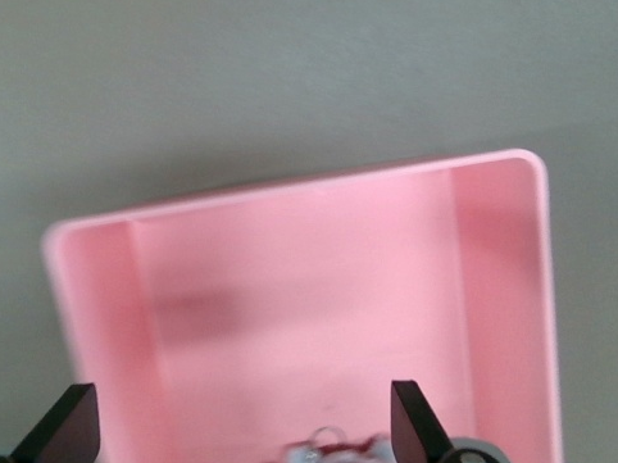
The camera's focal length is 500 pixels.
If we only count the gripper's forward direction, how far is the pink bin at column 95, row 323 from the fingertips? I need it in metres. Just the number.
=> 0.11
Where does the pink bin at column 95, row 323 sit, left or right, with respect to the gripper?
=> left
